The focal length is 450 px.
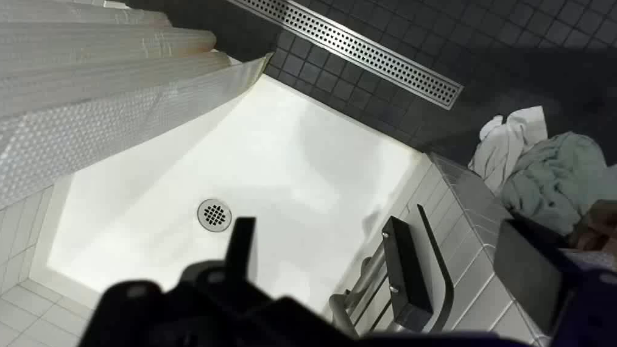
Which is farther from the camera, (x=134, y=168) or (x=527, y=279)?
(x=134, y=168)

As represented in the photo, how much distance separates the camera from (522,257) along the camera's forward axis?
144 mm

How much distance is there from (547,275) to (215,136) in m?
1.32

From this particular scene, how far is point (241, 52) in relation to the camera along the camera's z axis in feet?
4.19

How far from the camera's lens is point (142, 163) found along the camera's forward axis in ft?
4.77

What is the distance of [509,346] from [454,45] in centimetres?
120.1

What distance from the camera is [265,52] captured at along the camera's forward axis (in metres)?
1.27

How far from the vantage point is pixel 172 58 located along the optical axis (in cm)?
82.6

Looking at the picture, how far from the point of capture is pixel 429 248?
2.369 feet

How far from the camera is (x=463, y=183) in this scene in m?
1.09

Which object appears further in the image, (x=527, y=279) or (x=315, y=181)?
(x=315, y=181)

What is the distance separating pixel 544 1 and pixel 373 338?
1.26m

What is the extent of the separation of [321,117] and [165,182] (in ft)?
1.85

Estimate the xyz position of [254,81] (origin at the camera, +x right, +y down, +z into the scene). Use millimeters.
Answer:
(-159, -270, 1322)

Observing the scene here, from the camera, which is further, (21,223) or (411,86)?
(21,223)

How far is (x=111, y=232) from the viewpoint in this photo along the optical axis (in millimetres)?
1537

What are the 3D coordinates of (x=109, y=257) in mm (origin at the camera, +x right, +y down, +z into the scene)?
(-712, 299, 1566)
